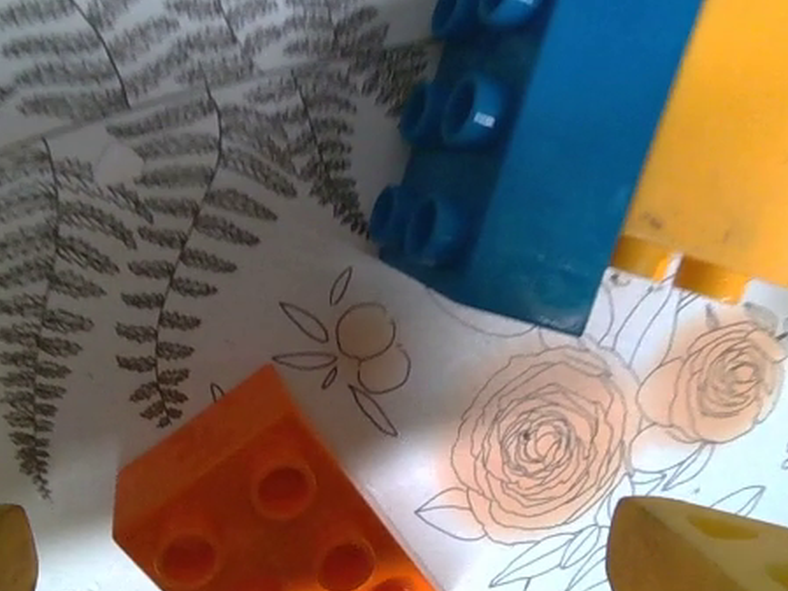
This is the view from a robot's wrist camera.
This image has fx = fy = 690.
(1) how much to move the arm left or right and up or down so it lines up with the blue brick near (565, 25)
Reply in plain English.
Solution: To face the blue brick head-on, the hand should translate 29 millimeters right and 64 millimeters up.
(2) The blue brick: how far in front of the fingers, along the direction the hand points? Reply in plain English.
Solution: The approach depth from the fingertips to the blue brick is about 17 millimeters.
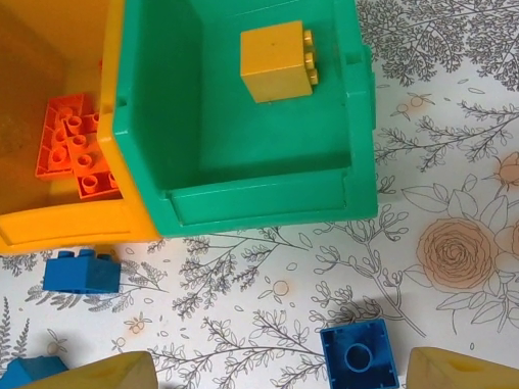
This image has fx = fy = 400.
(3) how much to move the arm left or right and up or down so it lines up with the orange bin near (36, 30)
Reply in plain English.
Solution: To face the orange bin head-on, the hand should translate 176 millimeters left and 73 millimeters up.
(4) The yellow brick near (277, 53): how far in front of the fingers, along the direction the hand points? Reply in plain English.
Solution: The approach depth from the fingertips to the yellow brick near (277, 53) is about 181 millimeters.
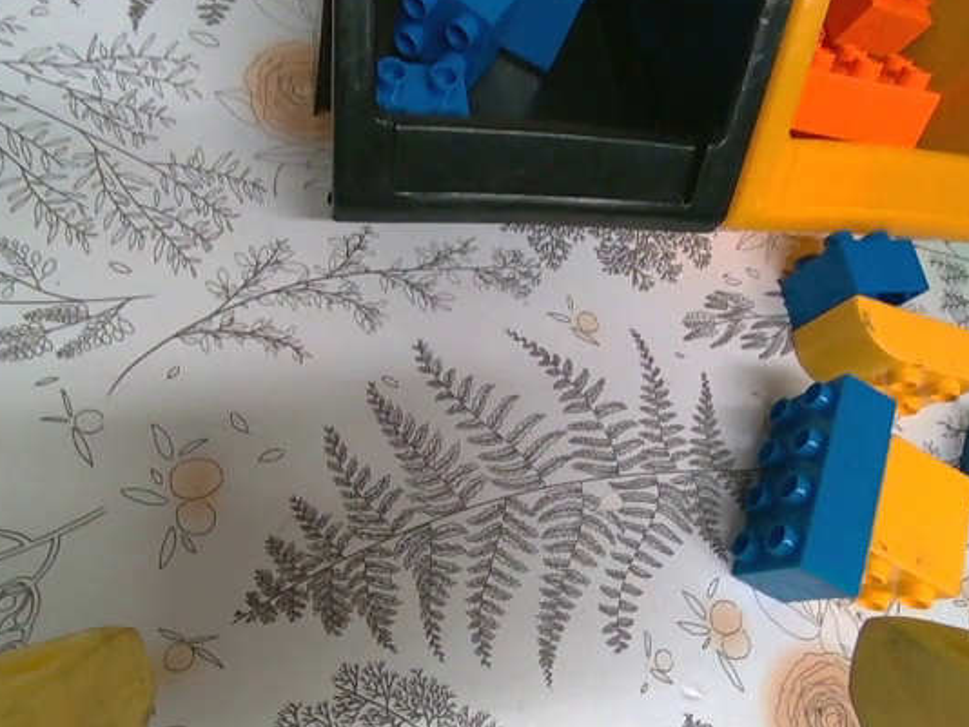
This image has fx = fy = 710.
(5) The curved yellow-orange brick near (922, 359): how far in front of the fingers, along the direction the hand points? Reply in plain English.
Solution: The approach depth from the fingertips to the curved yellow-orange brick near (922, 359) is about 136 millimeters.
